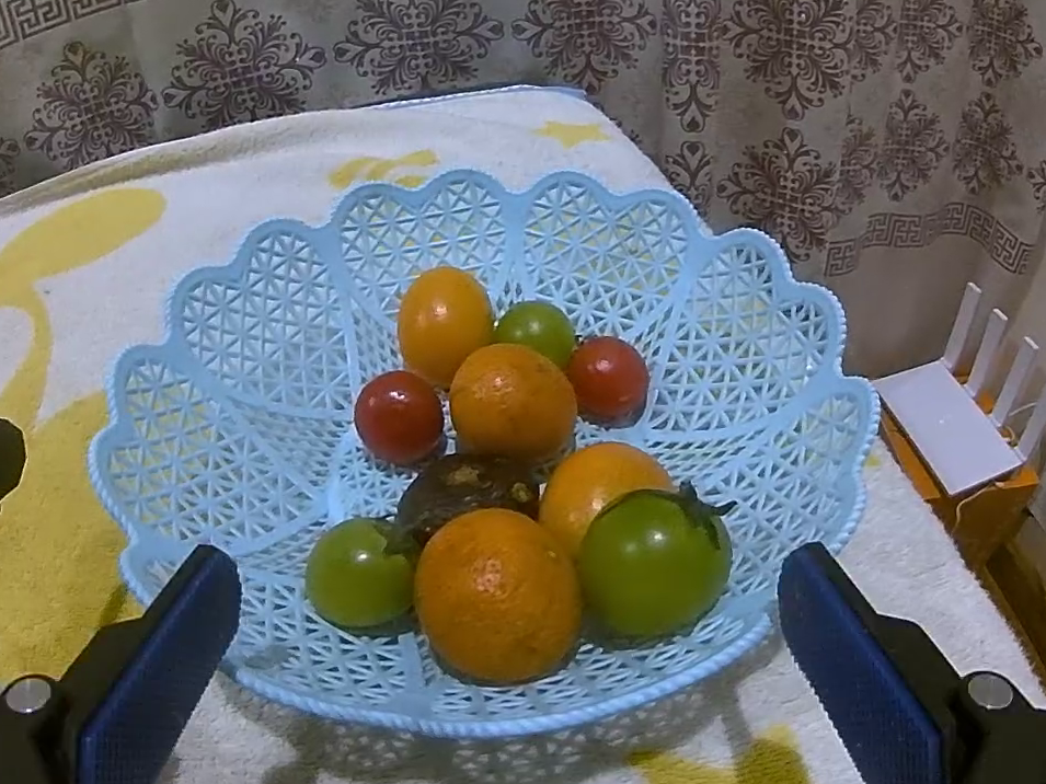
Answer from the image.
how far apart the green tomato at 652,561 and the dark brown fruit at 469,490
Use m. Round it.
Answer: 0.06 m
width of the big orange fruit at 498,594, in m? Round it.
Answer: 0.04 m
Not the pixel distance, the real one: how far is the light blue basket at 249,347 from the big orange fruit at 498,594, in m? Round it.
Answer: 0.14 m
